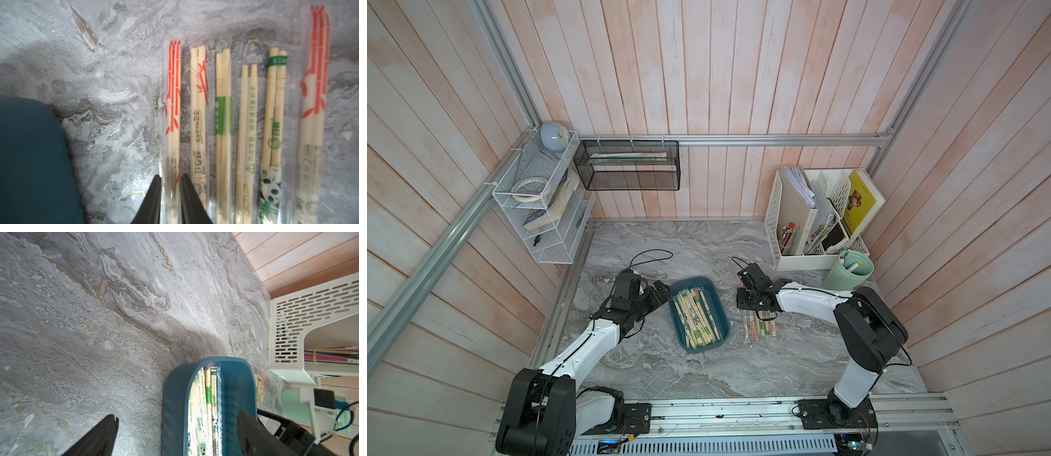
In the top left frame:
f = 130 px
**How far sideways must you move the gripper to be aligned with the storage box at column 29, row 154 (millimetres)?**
112 left

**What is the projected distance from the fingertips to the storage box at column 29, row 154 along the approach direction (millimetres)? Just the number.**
9

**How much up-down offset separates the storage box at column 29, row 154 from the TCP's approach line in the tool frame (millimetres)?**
15 up

